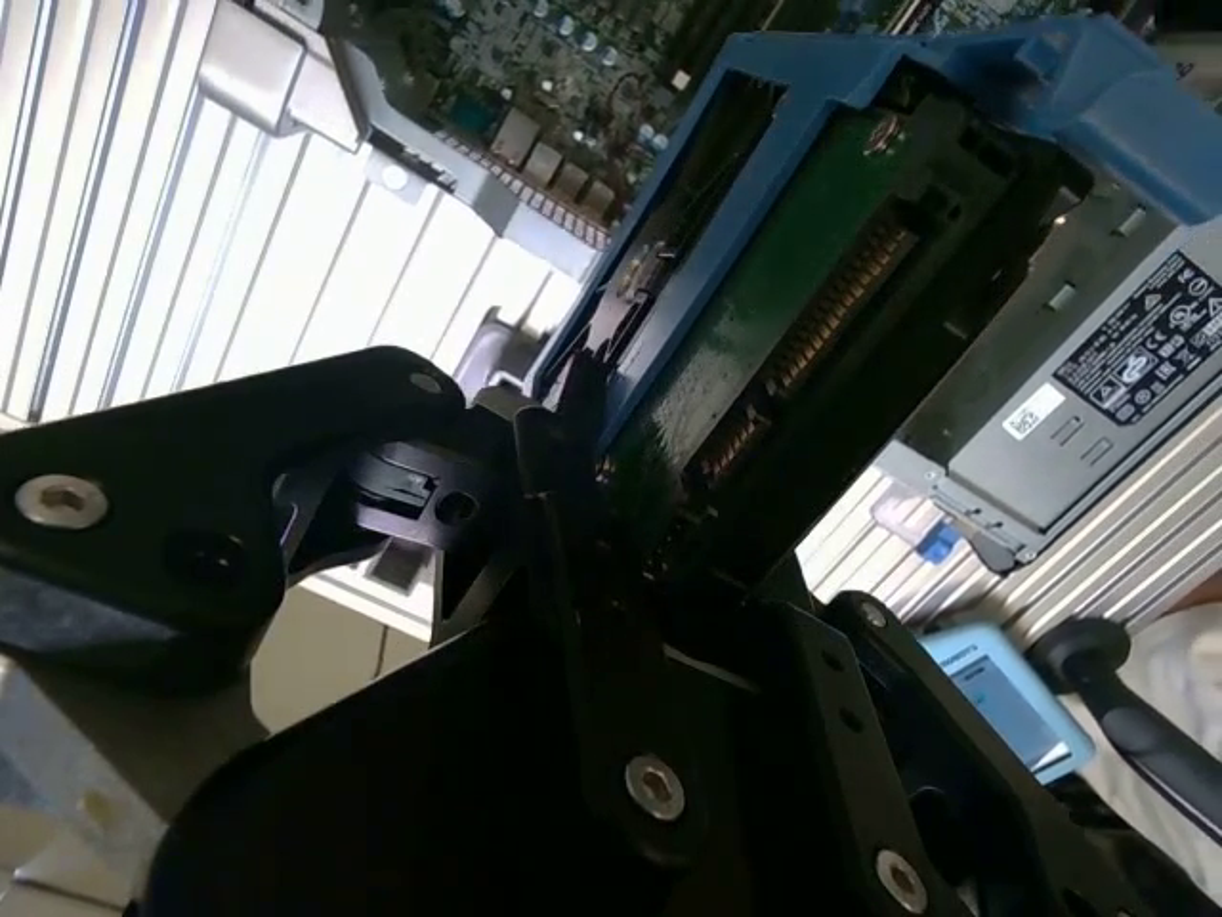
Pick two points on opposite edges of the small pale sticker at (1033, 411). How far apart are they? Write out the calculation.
Real span ≈ 2.6 cm
Edge pixels: (1011, 434), (1055, 390)
Span in pixels = √((1055 - 1011)² + (434 - 390)²) = 62 px
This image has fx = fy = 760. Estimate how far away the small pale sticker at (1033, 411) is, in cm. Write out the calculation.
Distance from the camera = focal length × real span / span in pixels = 760 × 2.6 / 62 = 31.9 cm
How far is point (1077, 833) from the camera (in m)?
0.093
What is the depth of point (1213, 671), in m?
0.713
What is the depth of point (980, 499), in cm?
34.9
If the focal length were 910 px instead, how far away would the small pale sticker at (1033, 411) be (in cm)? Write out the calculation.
Distance from the camera = focal length × real span / span in pixels = 910 × 2.6 / 62 = 38.2 cm
